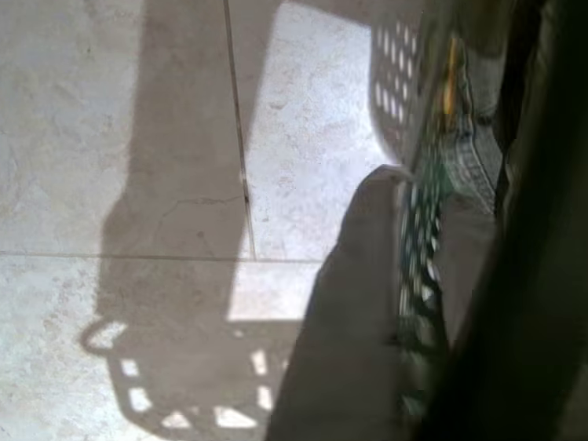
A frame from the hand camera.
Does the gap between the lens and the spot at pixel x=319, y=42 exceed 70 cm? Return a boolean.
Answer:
false
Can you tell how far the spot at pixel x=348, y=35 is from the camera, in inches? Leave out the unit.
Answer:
16.2
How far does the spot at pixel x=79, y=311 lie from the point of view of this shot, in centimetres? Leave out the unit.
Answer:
57.4
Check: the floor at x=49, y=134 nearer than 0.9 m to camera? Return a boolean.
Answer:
true
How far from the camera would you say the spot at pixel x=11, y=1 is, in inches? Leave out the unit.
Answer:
18.1
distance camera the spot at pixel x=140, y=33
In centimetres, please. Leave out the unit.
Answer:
44.6
